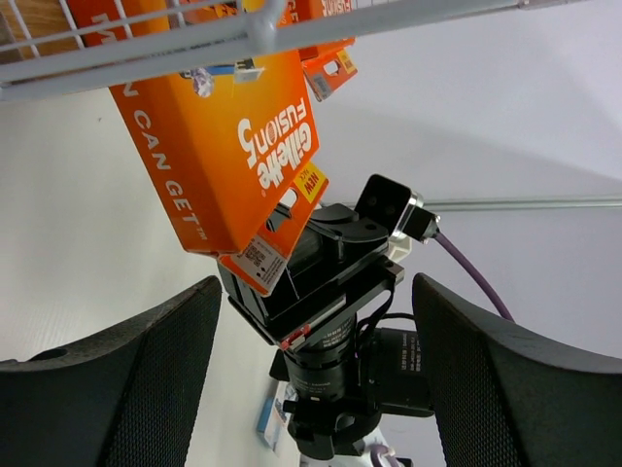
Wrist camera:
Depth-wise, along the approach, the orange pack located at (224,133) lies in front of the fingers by 2.0 centimetres.
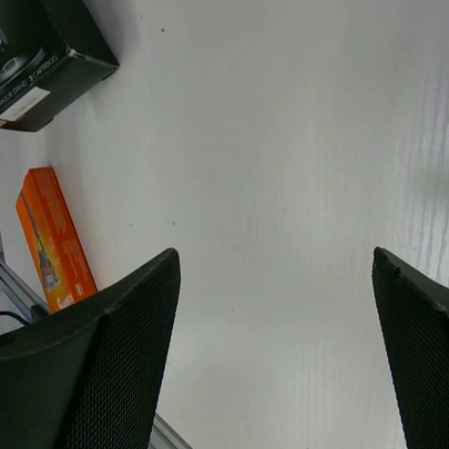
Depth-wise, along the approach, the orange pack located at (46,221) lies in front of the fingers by 20.7 centimetres.
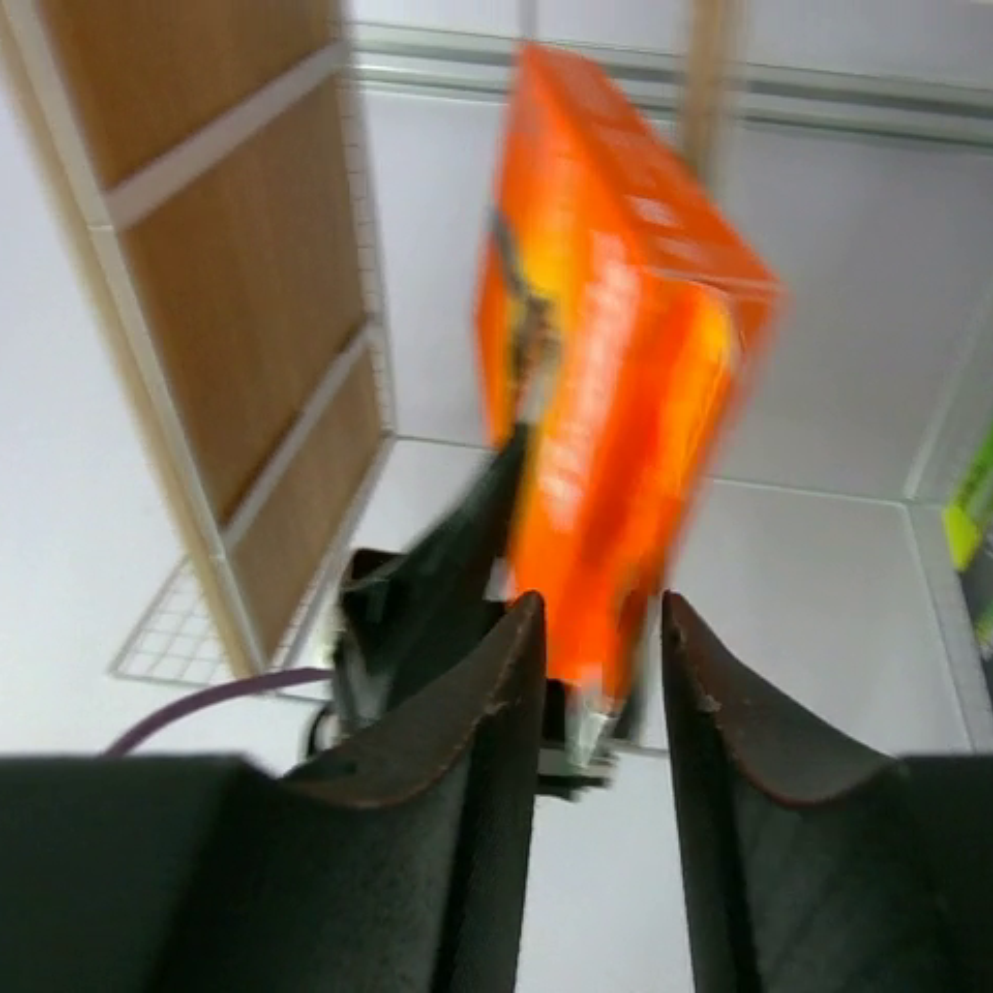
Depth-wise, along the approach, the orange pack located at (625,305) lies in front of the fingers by 2.5 centimetres.
